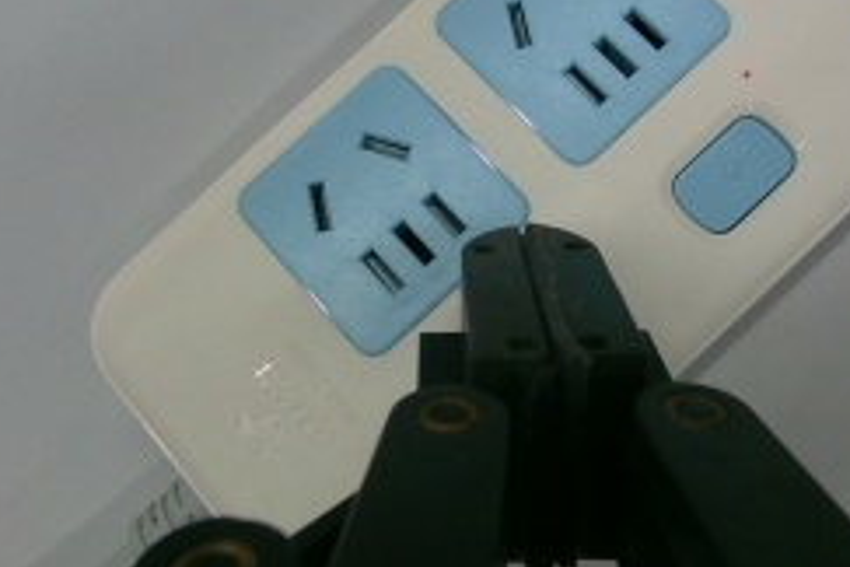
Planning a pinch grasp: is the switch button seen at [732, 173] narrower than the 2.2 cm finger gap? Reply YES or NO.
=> YES
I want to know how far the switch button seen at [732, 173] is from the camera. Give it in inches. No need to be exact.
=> About 4 in from the camera.
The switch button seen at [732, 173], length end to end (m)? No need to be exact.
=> About 0.02 m.
